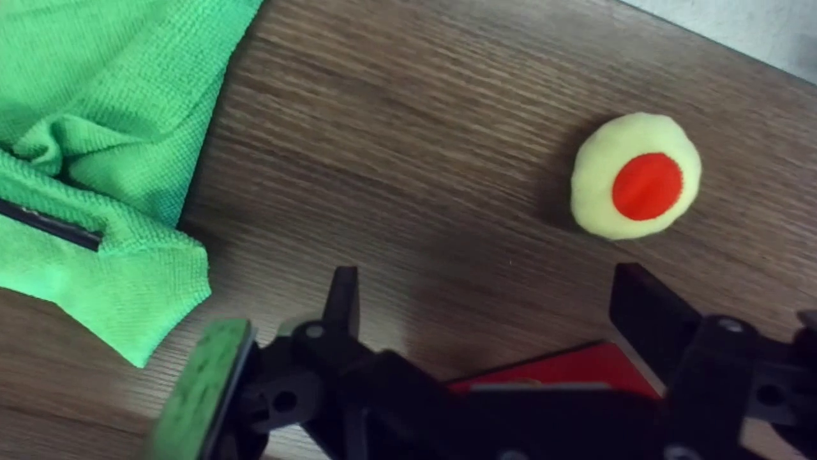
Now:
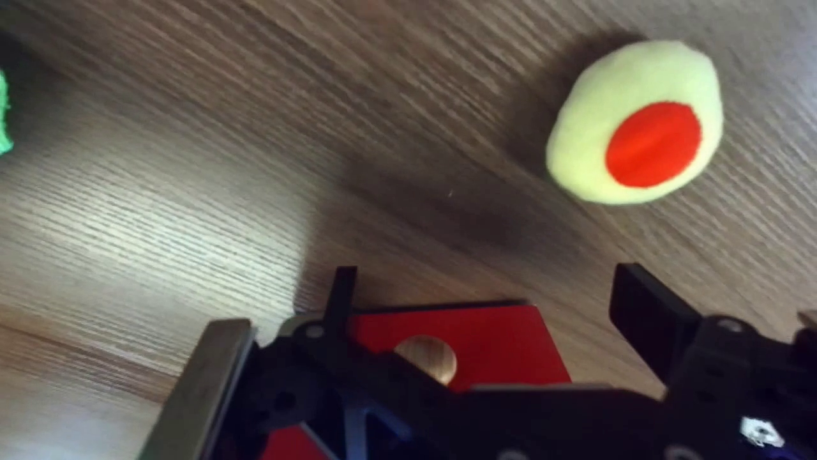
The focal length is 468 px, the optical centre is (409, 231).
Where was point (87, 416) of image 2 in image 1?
out of view
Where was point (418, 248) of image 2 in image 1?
[497, 313]
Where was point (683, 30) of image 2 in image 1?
[649, 99]
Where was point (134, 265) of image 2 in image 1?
hidden
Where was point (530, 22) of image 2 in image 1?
[531, 126]
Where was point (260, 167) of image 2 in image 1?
[364, 275]
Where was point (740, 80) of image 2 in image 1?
[712, 120]
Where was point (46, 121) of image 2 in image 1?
[221, 276]
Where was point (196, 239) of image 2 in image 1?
hidden
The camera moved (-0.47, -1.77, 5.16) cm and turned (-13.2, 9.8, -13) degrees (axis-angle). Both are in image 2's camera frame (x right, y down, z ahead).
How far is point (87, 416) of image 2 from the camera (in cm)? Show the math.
Match in image 1: out of view, so can't triangulate
Depth ≈ 25.6 cm
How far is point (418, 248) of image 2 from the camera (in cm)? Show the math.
Match in image 1: (497, 313)
Lens distortion: small
Without the rotation = (497, 313) rotated by (13.2, -9.8, 13) degrees = (408, 213)
Parallax in y = 213 - 248 = -35 px
Pixels from centre = 213 - 231 = -18 px
Depth = (focal length * move down - pixels from centre * move ahead) / parallax = (468 * (-1.77) - (-18) * 5.16) / (-35) = (-828.36 - (-92.88)) / (-35) = -735.48 / (-35) = 21.0 cm
